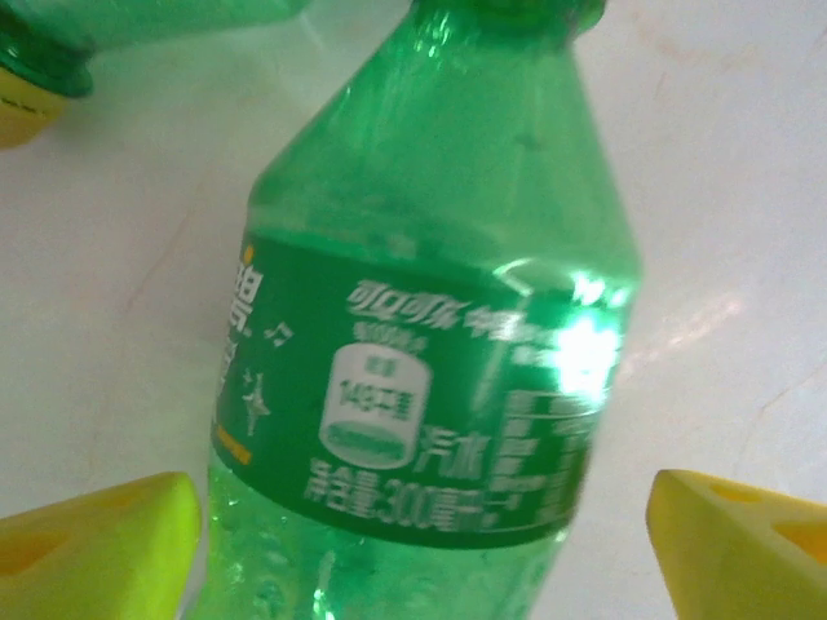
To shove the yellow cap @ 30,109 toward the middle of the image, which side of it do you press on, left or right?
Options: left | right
left
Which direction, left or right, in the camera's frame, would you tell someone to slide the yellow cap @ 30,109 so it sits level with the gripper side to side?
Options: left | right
right
